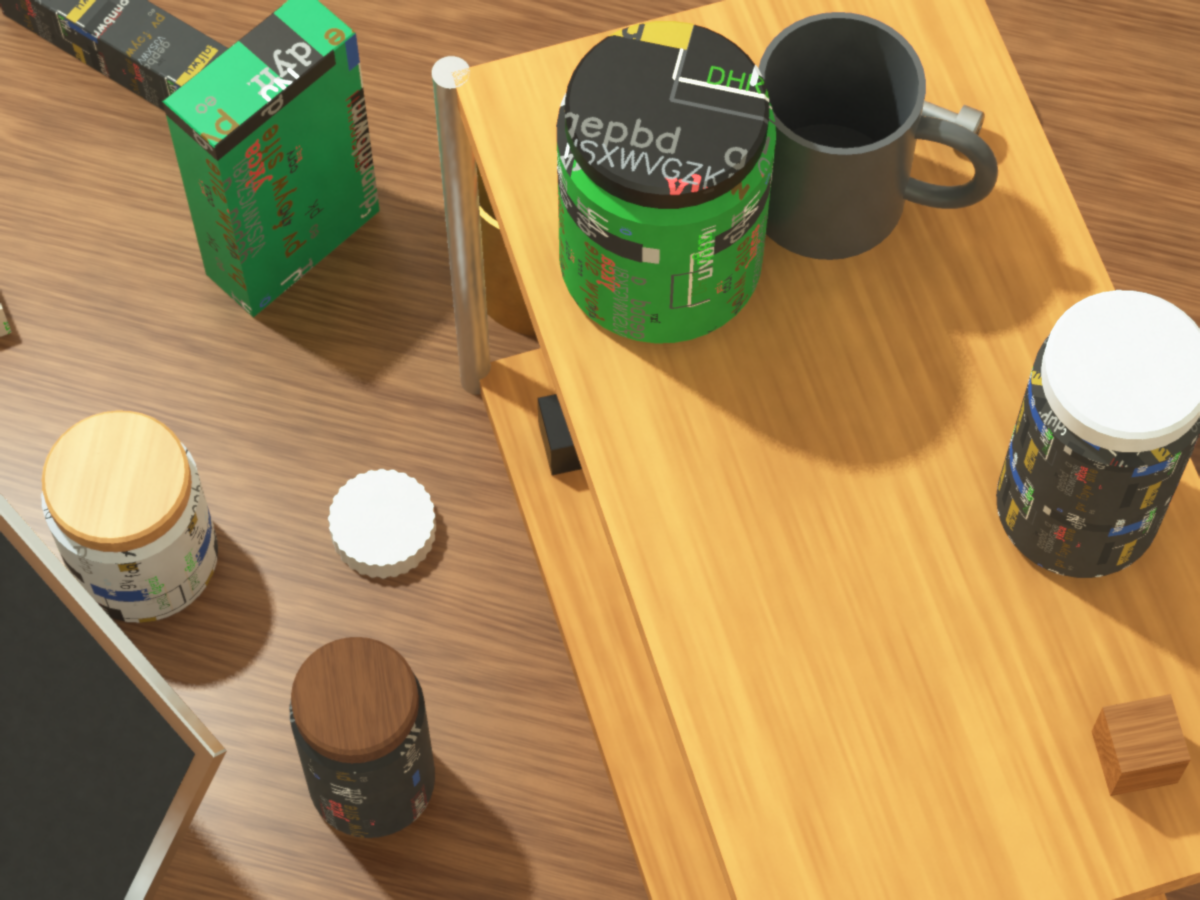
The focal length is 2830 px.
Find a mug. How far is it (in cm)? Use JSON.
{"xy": [853, 106], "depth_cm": 123.7}
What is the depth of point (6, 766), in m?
1.343
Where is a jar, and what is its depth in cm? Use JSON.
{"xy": [129, 515], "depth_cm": 139.4}
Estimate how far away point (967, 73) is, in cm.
127.0
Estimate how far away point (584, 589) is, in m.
1.470
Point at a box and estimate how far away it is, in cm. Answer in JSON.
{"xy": [275, 152], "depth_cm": 145.0}
